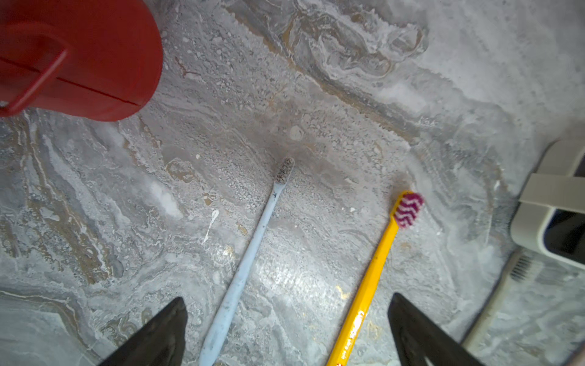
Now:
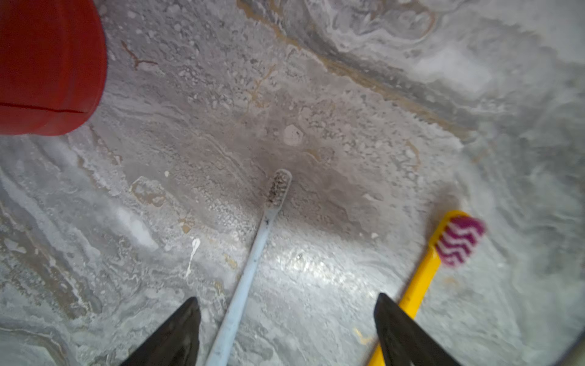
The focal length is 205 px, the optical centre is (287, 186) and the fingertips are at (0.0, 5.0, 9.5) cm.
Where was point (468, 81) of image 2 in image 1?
[412, 105]
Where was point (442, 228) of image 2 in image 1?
[398, 203]
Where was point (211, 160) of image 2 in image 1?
[234, 147]
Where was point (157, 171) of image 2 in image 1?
[189, 154]
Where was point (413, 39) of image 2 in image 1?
[378, 76]
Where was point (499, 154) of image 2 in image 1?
[433, 154]
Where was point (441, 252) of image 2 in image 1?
[397, 218]
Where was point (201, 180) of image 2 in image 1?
[224, 163]
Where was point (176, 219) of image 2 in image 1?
[201, 193]
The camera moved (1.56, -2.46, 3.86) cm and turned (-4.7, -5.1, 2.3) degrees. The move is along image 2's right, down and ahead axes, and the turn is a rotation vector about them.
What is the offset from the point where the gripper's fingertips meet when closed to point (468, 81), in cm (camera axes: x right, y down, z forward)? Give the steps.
Match in image 1: (412, 105)
Lens distortion: small
With the camera's turn undone = (412, 105) rotated by (4.7, 5.1, -2.3) degrees = (440, 73)
Disparity in x = 440 − 468 = -28 px
Pixels from centre = 440 − 287 = 153 px
Depth = (focal length × move right − pixels from centre × move ahead) ÷ disparity = (205 × 1.56 − 153 × 3.86) ÷ (-28) = (319.8 − 590.58) ÷ (-28) = -270.78 ÷ (-28) = 9.7 cm
Right of the camera ≈ 8.6 cm
Down from the camera ≈ -4.7 cm
Offset = (right, down, depth) − fingertips = (8.6, -4.7, 9.7) − (0.0, 5.0, 9.5) = (8.6, -9.7, 0.2) cm
Is that point where the fingertips would close? no
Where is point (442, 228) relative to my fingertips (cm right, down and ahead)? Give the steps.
Match in image 1: (398, 203)
Lens distortion: small
With the camera's turn undone = (398, 203) rotated by (4.7, 5.1, -2.3) degrees = (423, 182)
Disparity in y = 182 − 228 = -46 px
Pixels from centre = 182 − 186 = -4 px
Depth = (focal length × move down − pixels from centre × move ahead) ÷ disparity = (205 × (-2.46) − (-4) × 3.86) ÷ (-46) = (-504.3 − (-15.44)) ÷ (-46) = -488.86 ÷ (-46) = 10.6 cm
Right of the camera ≈ 8.0 cm
Down from the camera ≈ 2.0 cm
Offset = (right, down, depth) − fingertips = (8.0, 2.0, 10.6) − (0.0, 5.0, 9.5) = (8.0, -3.0, 1.1) cm
Is that point where the fingertips would close? no
